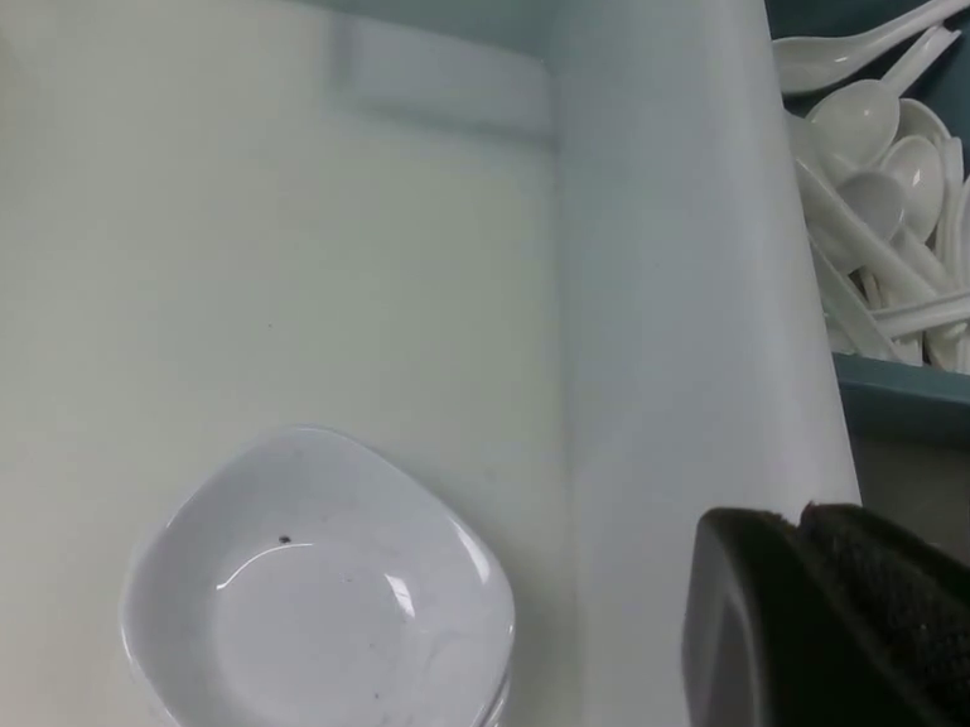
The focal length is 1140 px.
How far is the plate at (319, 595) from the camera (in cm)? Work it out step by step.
Real size ≈ 14.0 cm
Edges: (126, 585), (508, 585)
Apparent size = 508 - 126 = 382 px
Depth = focal length * real size / apparent size = 1140 * 14.0 / 382 = 41.8 cm
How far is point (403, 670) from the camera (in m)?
0.42
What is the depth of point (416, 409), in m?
0.48
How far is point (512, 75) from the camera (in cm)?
61.4
